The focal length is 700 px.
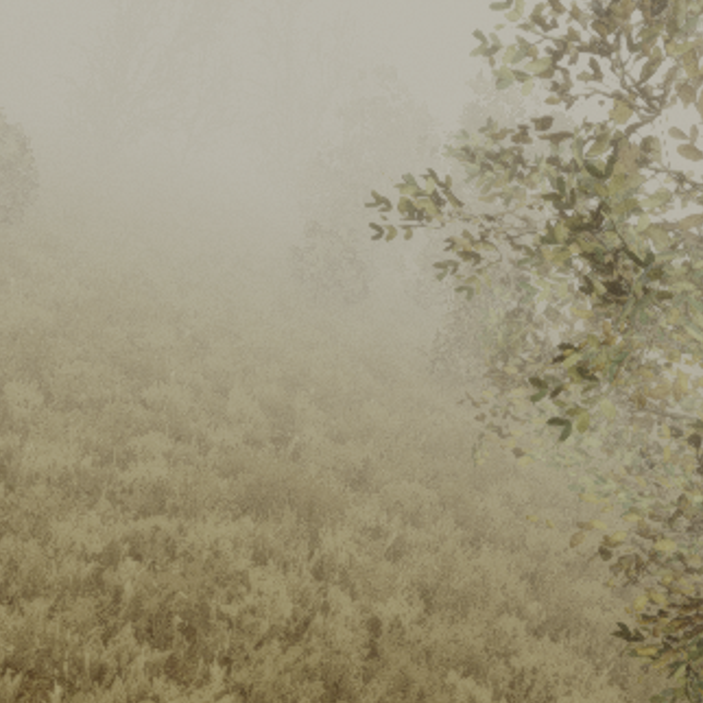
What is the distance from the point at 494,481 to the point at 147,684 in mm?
5995

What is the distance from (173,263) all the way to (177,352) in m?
7.06

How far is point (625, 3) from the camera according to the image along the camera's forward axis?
376 cm

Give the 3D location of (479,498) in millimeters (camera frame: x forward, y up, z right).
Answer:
(8423, -1778, 1535)

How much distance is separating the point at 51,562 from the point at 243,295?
1081 cm

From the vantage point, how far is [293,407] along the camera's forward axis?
9509 mm

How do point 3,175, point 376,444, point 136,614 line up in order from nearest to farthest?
point 136,614 < point 376,444 < point 3,175

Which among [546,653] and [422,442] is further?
[422,442]

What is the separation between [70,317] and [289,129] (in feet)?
93.8

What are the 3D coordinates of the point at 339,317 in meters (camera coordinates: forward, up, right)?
(17.28, 0.83, -0.30)

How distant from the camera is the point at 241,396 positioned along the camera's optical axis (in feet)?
30.2

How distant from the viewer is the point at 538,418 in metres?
7.00

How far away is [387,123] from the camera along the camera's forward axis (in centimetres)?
2880

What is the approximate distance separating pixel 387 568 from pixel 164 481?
2.31m

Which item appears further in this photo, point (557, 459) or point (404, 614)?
point (557, 459)

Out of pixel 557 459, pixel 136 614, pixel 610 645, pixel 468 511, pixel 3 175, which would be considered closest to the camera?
pixel 136 614

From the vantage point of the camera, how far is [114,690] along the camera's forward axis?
426 centimetres

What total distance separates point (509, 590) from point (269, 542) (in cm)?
226

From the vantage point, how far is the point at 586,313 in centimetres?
430

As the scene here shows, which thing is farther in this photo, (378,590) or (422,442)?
(422,442)

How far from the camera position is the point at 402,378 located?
13.2 m

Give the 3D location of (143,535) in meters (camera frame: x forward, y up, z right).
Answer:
(6.16, -1.64, -1.85)

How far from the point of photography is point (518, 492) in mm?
8977
